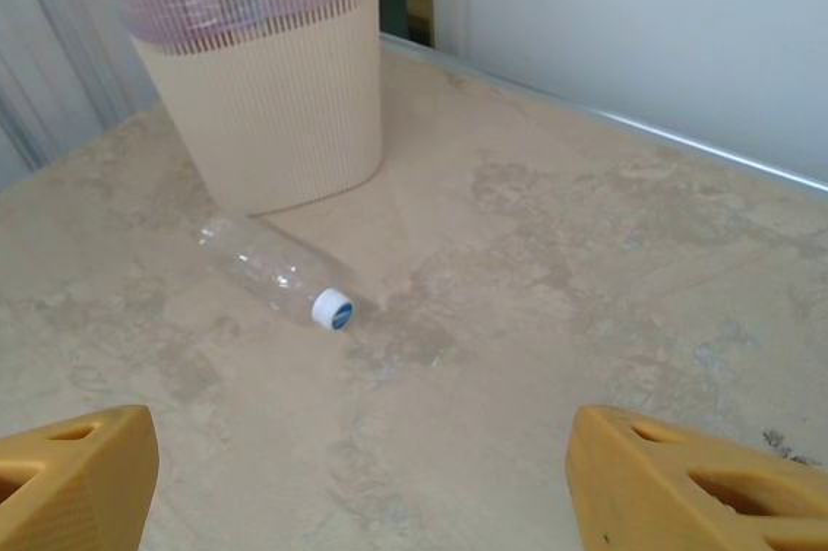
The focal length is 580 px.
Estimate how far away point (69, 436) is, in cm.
8.1
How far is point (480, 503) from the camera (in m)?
0.386
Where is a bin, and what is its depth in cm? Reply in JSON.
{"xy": [246, 0], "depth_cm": 44.5}
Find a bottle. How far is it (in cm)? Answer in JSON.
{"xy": [291, 278], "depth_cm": 49.3}
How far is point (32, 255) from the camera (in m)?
0.618
